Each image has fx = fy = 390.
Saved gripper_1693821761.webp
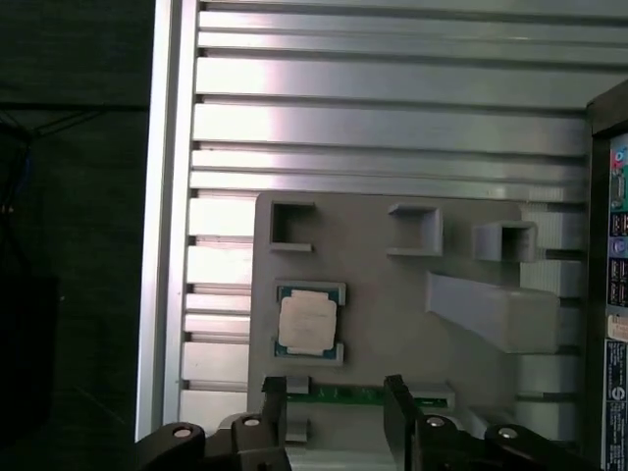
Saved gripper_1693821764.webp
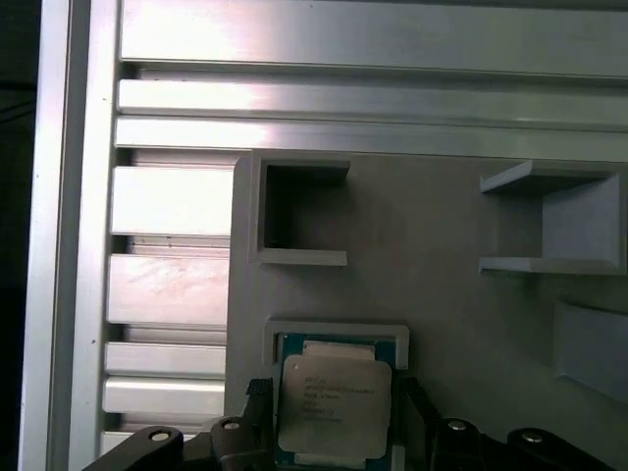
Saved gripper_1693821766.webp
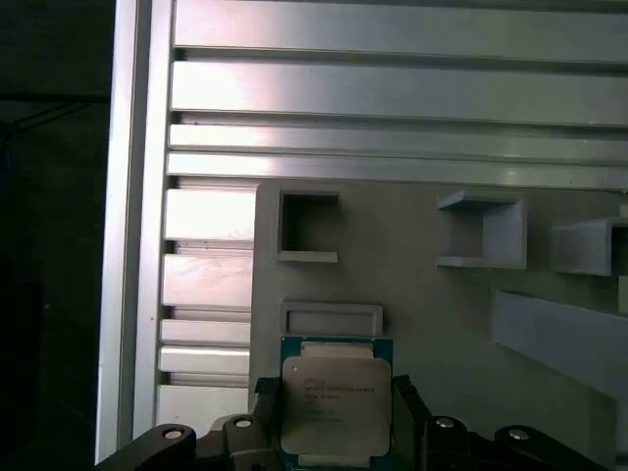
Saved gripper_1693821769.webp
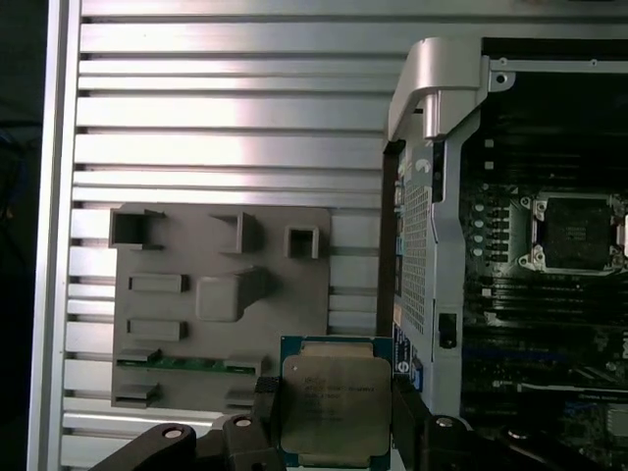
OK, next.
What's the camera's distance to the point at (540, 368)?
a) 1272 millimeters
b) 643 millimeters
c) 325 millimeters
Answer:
c
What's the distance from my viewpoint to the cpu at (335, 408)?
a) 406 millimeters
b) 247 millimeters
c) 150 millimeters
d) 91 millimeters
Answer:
c
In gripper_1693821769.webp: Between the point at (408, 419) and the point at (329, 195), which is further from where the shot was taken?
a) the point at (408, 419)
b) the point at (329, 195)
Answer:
b
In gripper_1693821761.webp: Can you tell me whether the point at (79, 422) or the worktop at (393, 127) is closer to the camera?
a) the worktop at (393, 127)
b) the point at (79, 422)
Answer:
a
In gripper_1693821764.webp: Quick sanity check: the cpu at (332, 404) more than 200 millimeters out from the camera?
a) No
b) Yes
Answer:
a
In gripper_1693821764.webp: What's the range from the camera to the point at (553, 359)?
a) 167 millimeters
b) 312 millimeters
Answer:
a
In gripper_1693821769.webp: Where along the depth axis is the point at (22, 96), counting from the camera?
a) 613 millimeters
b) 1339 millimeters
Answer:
b
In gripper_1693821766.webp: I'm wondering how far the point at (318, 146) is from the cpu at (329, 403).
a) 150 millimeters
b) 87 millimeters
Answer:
a
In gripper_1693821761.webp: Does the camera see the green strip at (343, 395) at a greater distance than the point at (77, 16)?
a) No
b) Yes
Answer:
a
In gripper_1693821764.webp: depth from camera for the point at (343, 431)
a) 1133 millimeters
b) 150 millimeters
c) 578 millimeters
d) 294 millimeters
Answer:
b
